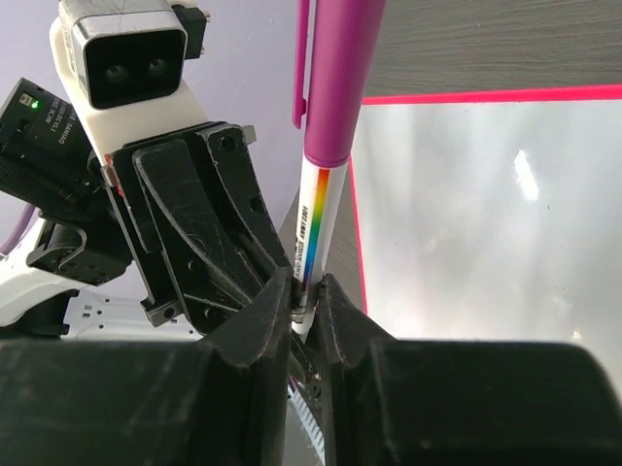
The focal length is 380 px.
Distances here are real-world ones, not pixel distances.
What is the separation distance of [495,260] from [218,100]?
62.8 centimetres

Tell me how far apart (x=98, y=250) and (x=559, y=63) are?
17.99 inches

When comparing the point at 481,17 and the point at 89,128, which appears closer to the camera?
the point at 89,128

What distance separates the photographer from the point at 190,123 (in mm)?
193

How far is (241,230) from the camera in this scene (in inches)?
6.97

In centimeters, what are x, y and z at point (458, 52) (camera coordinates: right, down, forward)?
(19.4, -24.0, 50.3)

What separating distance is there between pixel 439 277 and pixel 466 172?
8.6 cm

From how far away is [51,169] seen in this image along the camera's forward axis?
0.23 metres

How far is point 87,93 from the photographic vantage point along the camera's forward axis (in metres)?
0.15

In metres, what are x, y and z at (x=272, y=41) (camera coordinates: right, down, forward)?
(-0.075, -0.361, 0.713)

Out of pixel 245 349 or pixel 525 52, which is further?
pixel 525 52

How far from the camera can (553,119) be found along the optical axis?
0.18 m

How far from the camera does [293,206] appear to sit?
78.0cm

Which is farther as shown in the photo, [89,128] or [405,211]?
[405,211]

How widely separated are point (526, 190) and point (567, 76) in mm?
256

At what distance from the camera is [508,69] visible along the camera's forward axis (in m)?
0.43

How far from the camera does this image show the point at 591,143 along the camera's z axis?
0.17m

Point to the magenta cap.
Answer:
(335, 79)
